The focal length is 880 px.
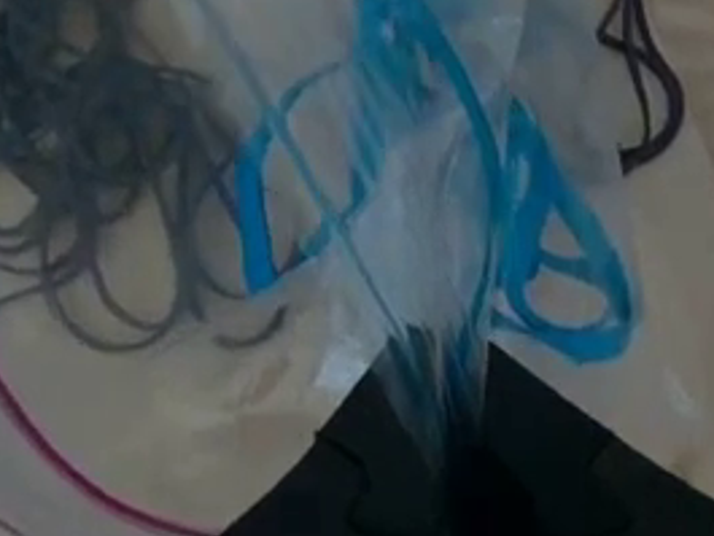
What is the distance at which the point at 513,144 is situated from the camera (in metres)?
0.24

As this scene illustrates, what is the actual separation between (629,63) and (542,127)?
0.03 meters

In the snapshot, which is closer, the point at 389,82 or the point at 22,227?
the point at 389,82

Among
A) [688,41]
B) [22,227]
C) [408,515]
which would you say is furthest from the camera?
[22,227]

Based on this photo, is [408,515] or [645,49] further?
[645,49]

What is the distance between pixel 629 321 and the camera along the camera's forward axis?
233 millimetres

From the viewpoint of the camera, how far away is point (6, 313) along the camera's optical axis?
0.28 metres

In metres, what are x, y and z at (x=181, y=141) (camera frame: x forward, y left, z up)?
(0.262, 0.053, 0.038)

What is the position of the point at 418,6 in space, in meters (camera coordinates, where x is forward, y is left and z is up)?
(0.245, -0.018, 0.075)

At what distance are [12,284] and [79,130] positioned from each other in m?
0.05

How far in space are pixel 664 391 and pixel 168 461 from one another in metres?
0.14

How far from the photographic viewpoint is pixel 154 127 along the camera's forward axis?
0.26 m

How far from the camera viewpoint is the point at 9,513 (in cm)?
27.2

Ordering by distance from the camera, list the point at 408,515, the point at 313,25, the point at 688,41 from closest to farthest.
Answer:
the point at 408,515, the point at 688,41, the point at 313,25

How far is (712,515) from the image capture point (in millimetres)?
62

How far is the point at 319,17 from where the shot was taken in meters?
0.25

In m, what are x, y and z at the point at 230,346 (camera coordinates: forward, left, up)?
(0.258, 0.037, -0.022)

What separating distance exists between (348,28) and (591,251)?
3.68 inches

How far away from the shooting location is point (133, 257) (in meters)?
0.27

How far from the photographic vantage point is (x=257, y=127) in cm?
25.6

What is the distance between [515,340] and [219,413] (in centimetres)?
8.8

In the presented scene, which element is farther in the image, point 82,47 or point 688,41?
point 82,47

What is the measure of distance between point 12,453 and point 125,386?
0.141 ft
